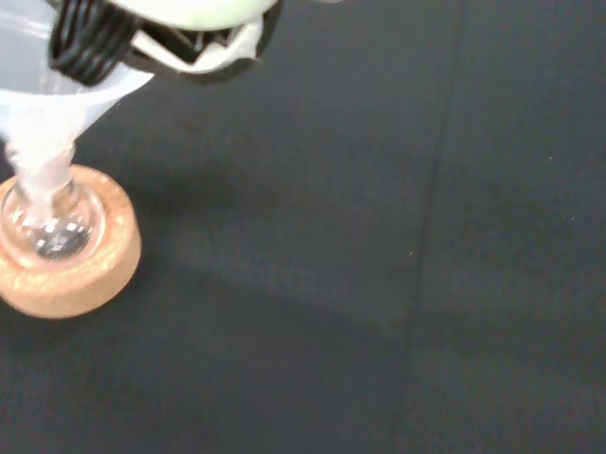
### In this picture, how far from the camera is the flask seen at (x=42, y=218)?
280 mm

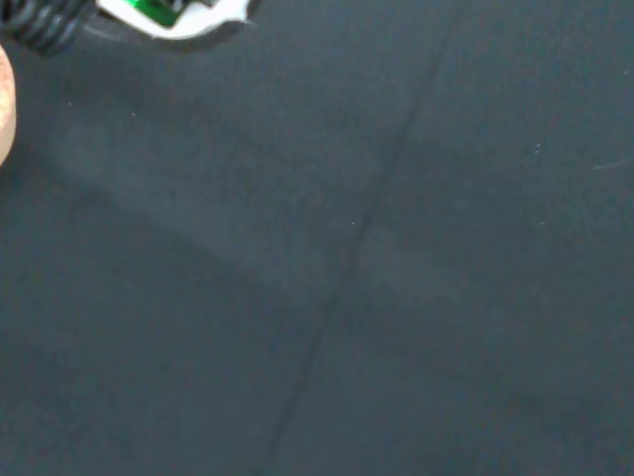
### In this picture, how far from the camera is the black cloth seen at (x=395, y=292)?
349 mm

